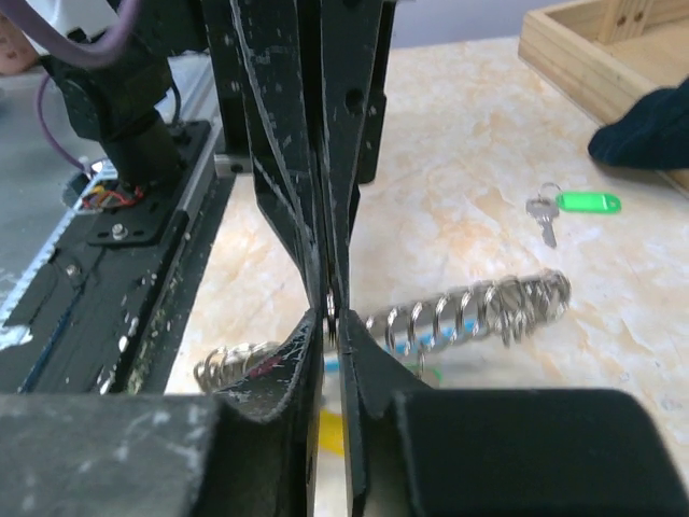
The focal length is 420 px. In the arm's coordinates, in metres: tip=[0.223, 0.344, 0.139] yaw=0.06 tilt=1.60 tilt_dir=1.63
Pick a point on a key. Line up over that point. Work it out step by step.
Key: at (542, 209)
Going straight down, the gripper lands at: (358, 443)
Gap right in the picture ≈ 0.157 m
Gap up in the picture ≈ 0.177 m
Picture right, in the arm's axes = (cos(yaw), sin(yaw)) = (cos(0.06), sin(0.06)) = (0.998, 0.060)
Picture up, in the arm's axes = (-sin(yaw), cos(yaw)) = (-0.060, 0.998)
Move = gap right × picture right + gap up × picture up = 0.157 × (0.998, 0.060) + 0.177 × (-0.060, 0.998) = (0.146, 0.186) m
New position = tip + move = (0.223, 0.344) + (0.146, 0.186) = (0.369, 0.530) m
Length of the move = √(0.146² + 0.186²) = 0.236 m
Lined up before moving (within 0.02 m)? 0.236 ≥ 0.02, so no
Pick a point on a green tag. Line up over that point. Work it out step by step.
Green tag: at (571, 201)
Going straight down, the gripper lands at: (358, 443)
Gap right in the picture ≈ 0.181 m
Gap up in the picture ≈ 0.180 m
Picture right, in the arm's axes = (cos(yaw), sin(yaw)) = (cos(0.06), sin(0.06)) = (0.998, 0.060)
Picture up, in the arm's axes = (-sin(yaw), cos(yaw)) = (-0.060, 0.998)
Move = gap right × picture right + gap up × picture up = 0.181 × (0.998, 0.060) + 0.180 × (-0.060, 0.998) = (0.170, 0.191) m
New position = tip + move = (0.223, 0.344) + (0.170, 0.191) = (0.393, 0.535) m
Length of the move = √(0.170² + 0.191²) = 0.256 m
Lined up before moving (within 0.02 m)? 0.256 ≥ 0.02, so no
